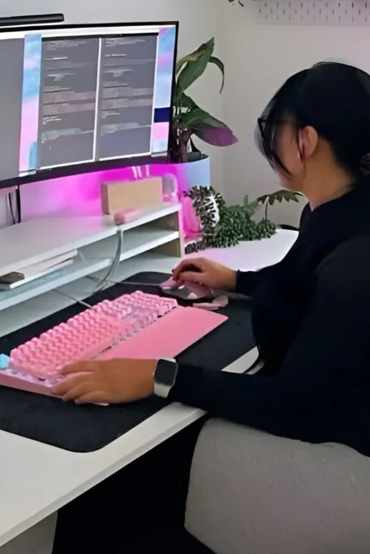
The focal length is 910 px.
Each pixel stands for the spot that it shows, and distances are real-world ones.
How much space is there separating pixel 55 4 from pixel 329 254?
3.27ft

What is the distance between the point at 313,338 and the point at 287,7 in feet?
4.72

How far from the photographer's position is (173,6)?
7.76 feet

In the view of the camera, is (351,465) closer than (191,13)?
Yes

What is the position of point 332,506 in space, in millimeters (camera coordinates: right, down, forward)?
(200, 310, 1252)

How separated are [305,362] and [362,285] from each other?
13cm

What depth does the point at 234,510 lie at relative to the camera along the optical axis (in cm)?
129

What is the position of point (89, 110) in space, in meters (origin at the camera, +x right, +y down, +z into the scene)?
(-0.20, -0.35, 1.88)

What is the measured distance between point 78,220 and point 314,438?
797mm

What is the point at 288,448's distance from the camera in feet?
4.27

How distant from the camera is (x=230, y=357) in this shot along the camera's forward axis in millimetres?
1520

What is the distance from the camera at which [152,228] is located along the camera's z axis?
80.1 inches

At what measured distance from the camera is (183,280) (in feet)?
5.86

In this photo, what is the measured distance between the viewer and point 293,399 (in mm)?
1282

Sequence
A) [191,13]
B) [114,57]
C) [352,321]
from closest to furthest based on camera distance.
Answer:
[352,321]
[114,57]
[191,13]

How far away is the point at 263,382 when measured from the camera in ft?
4.31

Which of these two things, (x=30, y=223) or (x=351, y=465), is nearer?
(x=351, y=465)

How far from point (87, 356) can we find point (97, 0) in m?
1.00

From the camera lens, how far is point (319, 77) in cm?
138

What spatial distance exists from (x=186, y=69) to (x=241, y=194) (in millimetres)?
630

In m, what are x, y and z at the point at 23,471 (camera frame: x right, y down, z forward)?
(-0.21, 0.25, 1.18)

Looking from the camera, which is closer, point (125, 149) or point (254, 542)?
point (254, 542)

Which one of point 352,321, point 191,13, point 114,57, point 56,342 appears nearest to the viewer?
point 352,321
